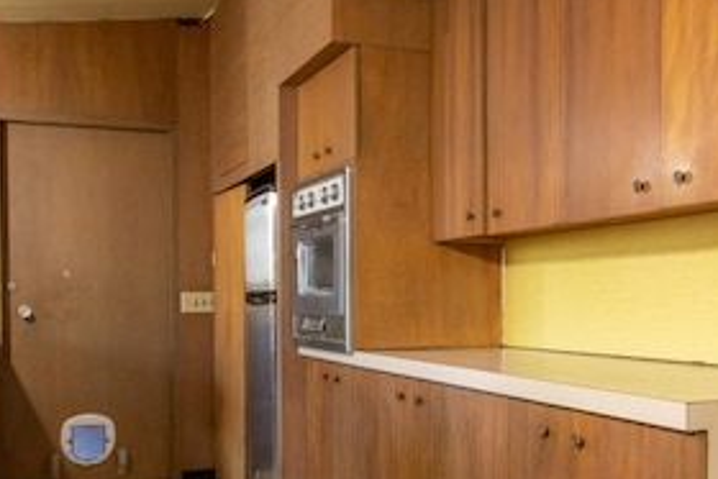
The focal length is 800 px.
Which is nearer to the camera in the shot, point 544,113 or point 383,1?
point 544,113

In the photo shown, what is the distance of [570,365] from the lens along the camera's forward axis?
2250 mm

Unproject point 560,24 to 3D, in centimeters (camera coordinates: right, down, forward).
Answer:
(57, -60, 235)

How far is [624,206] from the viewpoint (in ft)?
6.87

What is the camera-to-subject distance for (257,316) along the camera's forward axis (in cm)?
385

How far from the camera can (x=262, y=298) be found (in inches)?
149

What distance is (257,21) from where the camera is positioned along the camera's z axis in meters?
3.78

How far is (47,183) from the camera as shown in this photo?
14.4ft

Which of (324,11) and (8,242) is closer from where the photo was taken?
(324,11)

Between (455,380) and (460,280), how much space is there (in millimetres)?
859

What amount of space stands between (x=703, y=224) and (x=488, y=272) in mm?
998

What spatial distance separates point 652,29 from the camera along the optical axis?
2.02 m

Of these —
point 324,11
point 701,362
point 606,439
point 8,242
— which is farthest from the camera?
point 8,242

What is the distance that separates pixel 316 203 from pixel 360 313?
55 centimetres

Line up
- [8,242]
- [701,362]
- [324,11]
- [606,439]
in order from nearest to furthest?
[606,439] → [701,362] → [324,11] → [8,242]

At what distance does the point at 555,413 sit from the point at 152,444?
3.24 m

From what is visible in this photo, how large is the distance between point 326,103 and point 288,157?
38cm

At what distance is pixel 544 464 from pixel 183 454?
309 cm

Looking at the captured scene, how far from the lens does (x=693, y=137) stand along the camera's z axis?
188 centimetres

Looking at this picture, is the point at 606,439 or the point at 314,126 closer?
the point at 606,439

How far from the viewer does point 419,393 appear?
7.96ft

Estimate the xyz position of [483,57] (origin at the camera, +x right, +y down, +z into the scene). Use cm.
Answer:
(41, -60, 274)

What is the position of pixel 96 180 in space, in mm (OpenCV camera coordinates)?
(-1472, -317, 4488)
